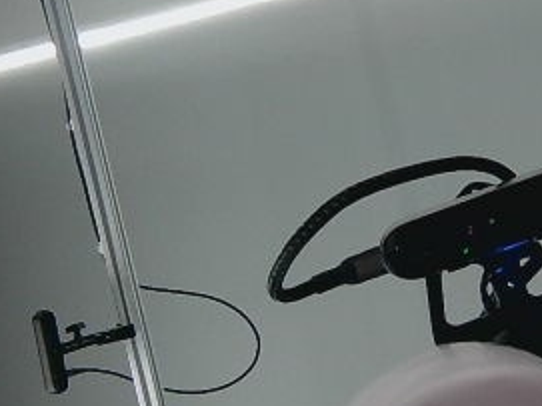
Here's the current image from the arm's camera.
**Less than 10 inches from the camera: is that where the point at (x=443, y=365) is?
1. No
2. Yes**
2

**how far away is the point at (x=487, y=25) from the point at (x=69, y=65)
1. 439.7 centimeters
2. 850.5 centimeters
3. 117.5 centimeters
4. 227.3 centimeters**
3

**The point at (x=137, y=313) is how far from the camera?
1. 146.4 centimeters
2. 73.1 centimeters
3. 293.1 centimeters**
1

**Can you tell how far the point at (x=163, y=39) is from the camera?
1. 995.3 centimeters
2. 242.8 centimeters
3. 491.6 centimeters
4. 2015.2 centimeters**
2

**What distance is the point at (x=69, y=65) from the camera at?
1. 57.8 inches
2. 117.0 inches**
1

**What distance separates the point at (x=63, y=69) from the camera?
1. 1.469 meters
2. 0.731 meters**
1

